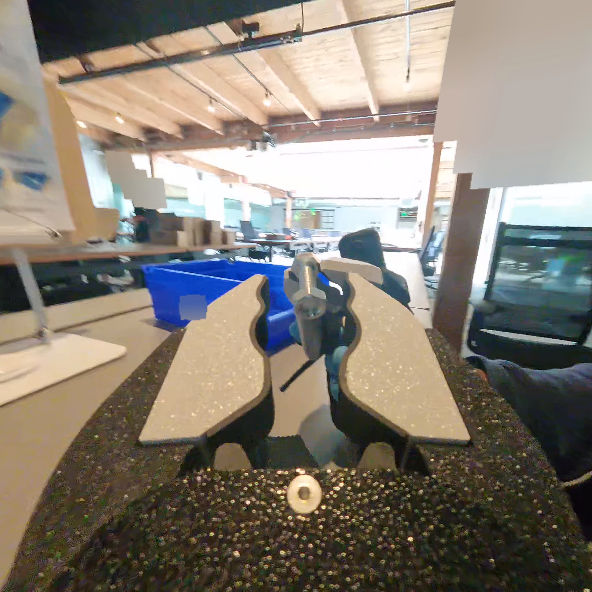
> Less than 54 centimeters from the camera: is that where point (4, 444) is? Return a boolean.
True
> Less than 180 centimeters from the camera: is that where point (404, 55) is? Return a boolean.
False
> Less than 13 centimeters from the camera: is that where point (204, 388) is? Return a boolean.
True
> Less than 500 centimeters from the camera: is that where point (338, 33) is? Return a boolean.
True
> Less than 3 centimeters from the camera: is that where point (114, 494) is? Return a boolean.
False
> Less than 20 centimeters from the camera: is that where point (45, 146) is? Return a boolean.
False
